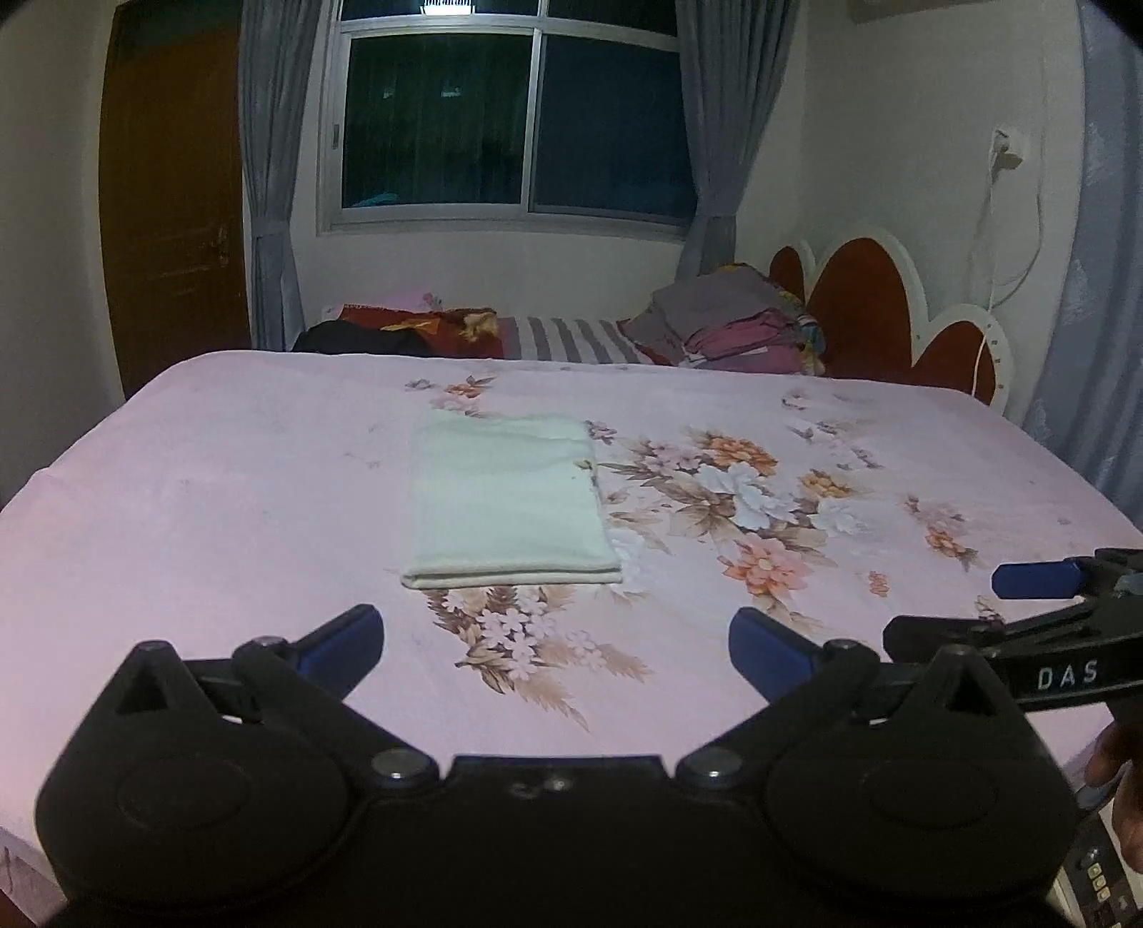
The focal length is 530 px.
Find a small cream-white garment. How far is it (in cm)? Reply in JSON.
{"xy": [506, 500], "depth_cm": 47.3}
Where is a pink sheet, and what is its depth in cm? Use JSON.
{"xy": [236, 504], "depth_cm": 45.8}
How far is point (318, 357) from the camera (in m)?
0.810
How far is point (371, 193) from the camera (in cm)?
184.9
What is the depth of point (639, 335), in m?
1.976
